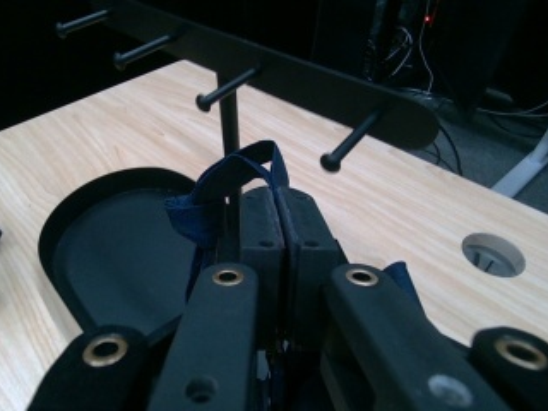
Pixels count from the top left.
1. How far is the spot at pixel 470,286 from where the picture was taken? Give it in cm. A rough figure will do. Don't use digits.
thirty-two centimetres
2. how far the spot at pixel 305,125 from the spot at pixel 470,286
Give it in cm. A rough figure will do. Don't use digits.
twenty-seven centimetres
3. Work out how far the spot at pixel 454,283 is from the camera's viewpoint. Give it in cm. A rough figure will do. Don't use digits.
thirty-two centimetres
4. distance camera the spot at pixel 444,45
Give it in cm. A rough figure will do. Don't use digits.
one hundred sixty-five centimetres
